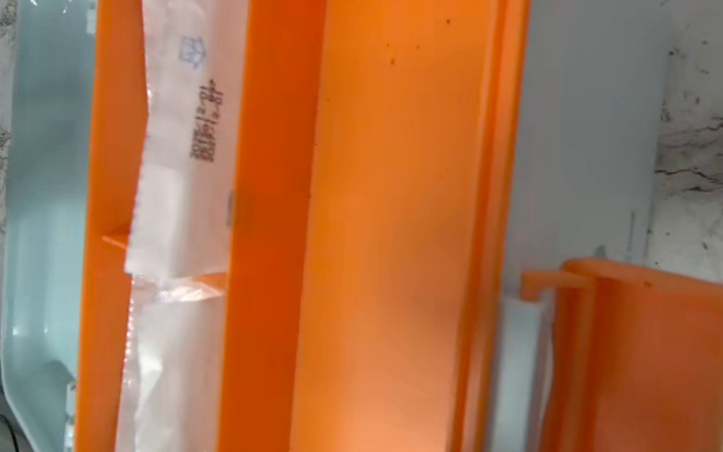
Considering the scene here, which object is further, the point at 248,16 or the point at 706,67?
the point at 706,67

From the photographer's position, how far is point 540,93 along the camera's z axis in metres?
0.094

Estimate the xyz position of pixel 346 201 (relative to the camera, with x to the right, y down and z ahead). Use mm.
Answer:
(-3, -7, 147)

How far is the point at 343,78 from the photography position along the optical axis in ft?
0.472

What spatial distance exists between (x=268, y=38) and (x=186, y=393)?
3.51 inches

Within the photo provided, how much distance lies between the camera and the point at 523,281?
0.095 meters

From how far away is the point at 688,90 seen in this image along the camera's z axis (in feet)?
0.574

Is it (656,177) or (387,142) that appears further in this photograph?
(656,177)

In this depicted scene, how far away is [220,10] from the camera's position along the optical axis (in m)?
0.131

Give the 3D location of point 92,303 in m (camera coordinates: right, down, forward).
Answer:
(-0.081, 0.022, 0.187)

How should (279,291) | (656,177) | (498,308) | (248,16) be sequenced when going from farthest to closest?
1. (656,177)
2. (279,291)
3. (248,16)
4. (498,308)

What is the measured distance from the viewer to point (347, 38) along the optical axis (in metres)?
0.142

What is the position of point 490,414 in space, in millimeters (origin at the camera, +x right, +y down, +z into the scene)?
(23, 31, 92)

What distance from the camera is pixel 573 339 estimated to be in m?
0.096

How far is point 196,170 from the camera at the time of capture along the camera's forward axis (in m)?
0.135

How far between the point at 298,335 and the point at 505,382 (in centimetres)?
8.6

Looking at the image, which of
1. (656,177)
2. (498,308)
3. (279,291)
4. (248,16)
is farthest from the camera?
(656,177)

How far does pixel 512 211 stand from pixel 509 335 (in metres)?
0.020

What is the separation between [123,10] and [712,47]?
194mm

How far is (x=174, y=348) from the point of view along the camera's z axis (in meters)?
0.151

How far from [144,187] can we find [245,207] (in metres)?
0.023

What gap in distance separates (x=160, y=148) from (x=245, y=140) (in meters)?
0.019

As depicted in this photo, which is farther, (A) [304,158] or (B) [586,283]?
(A) [304,158]
